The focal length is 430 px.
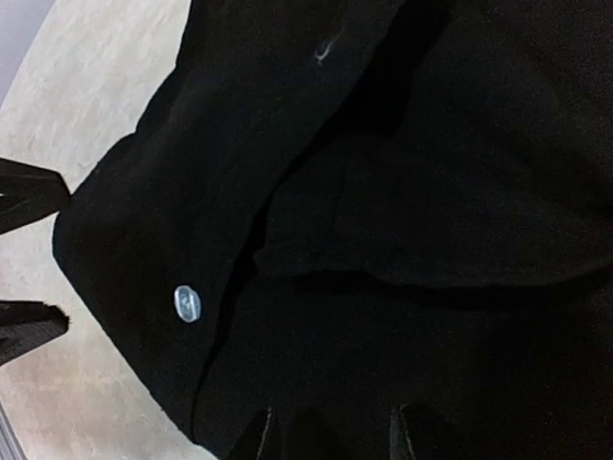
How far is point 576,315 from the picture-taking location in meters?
0.117

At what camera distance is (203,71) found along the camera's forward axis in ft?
0.605

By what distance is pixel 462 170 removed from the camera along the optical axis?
135 mm

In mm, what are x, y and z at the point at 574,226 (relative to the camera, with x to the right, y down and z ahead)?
(83, 0, 117)

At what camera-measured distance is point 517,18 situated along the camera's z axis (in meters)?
0.137

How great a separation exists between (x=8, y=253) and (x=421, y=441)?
435 mm

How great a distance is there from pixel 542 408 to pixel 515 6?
145 millimetres

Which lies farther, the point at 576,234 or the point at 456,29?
the point at 456,29

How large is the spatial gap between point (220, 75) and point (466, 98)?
0.319 feet

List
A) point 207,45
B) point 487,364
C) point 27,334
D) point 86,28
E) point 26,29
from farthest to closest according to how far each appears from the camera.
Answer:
point 26,29 > point 86,28 > point 207,45 > point 487,364 > point 27,334

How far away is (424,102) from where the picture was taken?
140mm

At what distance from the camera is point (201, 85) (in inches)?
6.98

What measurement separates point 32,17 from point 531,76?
2.055 feet

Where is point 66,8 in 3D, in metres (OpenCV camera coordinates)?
(-0.300, -0.265, 0.428)

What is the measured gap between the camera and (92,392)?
259 mm

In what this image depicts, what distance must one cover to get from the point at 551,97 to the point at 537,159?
0.022 m

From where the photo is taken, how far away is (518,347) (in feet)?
0.394

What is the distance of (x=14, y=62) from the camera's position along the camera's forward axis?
48.4 cm

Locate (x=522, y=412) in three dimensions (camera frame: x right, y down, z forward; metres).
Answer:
(0.066, 0.057, 0.115)

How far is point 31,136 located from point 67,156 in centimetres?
11.2

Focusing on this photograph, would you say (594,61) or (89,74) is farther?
(89,74)

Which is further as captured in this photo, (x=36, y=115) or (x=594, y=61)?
(x=36, y=115)

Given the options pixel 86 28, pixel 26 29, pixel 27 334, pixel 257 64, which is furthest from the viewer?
pixel 26 29
